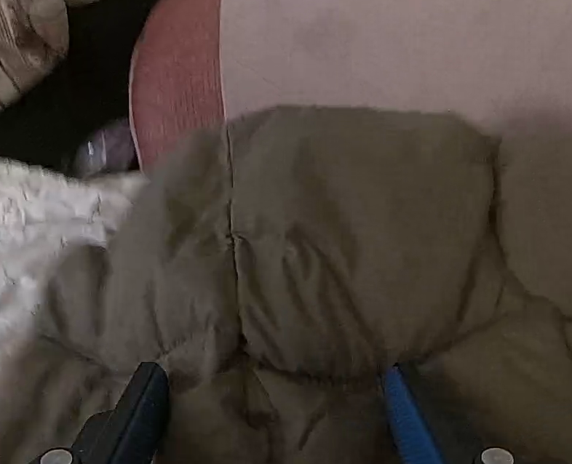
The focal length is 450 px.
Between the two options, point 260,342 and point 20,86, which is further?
point 20,86

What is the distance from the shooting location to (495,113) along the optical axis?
1.133 ft

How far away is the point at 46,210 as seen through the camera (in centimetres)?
37.0

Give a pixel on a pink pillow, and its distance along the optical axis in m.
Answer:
(427, 44), 0.347 m

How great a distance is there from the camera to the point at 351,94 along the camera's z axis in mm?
349

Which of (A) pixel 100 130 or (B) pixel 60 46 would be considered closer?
(B) pixel 60 46

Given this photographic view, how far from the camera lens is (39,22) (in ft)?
1.13

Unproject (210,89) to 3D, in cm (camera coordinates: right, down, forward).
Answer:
(-6.4, -12.2, 36.7)

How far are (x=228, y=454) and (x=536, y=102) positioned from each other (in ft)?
1.24

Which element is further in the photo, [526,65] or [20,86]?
[20,86]

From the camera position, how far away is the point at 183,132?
382 mm

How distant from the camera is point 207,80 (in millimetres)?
368

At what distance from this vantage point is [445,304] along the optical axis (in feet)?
0.49

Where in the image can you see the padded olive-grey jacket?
(354, 241)

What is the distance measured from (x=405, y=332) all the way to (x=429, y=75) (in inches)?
10.65

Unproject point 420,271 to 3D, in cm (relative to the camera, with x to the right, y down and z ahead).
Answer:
(4.8, 1.4, 15.3)

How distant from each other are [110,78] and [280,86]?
203 millimetres

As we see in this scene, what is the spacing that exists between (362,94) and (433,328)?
0.25 metres

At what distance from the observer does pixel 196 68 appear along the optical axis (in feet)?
1.22
